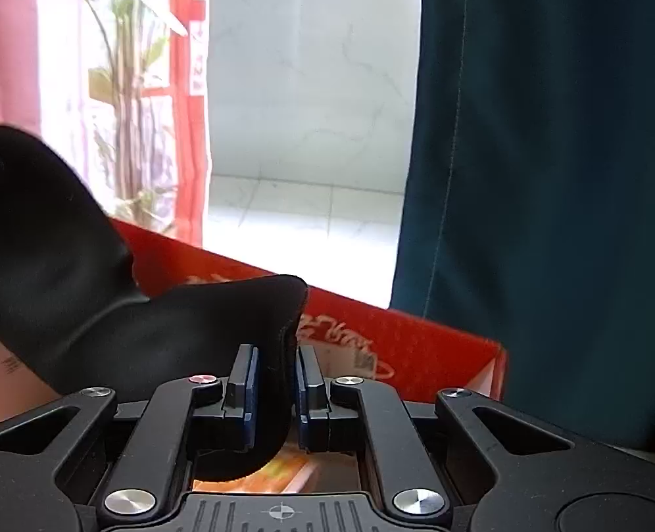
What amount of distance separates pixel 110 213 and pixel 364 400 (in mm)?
810

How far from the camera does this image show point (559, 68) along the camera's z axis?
27.6 centimetres

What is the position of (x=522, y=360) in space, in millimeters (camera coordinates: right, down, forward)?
(166, 80, 389)

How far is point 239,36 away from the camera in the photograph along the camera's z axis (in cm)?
174.2

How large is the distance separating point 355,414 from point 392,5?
6.100 feet

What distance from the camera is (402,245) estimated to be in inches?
15.19

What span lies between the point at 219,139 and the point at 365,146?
60.2 centimetres

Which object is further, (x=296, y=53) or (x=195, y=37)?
(x=296, y=53)

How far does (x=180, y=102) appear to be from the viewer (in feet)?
2.84

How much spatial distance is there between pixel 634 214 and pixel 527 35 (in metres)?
0.14

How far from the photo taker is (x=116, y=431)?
0.261 ft

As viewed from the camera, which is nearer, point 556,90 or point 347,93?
point 556,90

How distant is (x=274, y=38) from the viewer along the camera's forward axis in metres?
1.74

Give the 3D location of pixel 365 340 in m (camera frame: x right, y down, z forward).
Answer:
(0.024, 0.046, 0.302)

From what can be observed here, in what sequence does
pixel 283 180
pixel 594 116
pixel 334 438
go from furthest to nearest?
pixel 283 180
pixel 594 116
pixel 334 438

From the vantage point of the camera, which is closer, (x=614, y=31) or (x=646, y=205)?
(x=614, y=31)

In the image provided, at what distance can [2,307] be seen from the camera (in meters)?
0.19

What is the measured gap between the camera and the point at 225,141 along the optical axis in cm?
197.3

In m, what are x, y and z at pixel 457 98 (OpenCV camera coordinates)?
(0.090, -0.112, 0.315)

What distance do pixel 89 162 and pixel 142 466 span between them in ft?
2.52

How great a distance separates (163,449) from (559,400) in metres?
0.40

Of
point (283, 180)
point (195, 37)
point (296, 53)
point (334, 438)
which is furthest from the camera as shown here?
point (283, 180)

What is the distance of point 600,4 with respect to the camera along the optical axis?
9.49 inches
